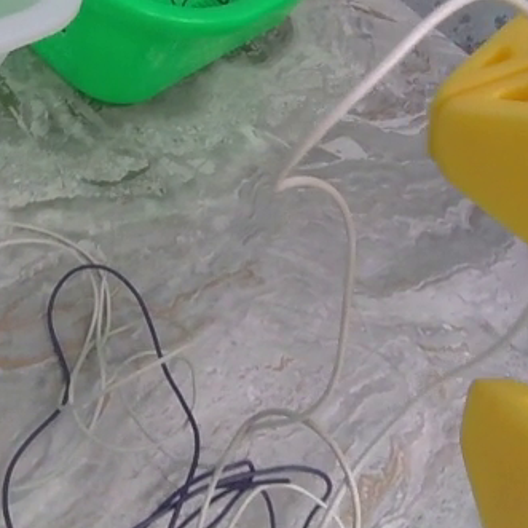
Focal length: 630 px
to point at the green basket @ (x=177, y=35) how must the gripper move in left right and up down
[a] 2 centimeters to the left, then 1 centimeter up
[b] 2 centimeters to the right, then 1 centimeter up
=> [a] 2 centimeters to the left, then 1 centimeter up
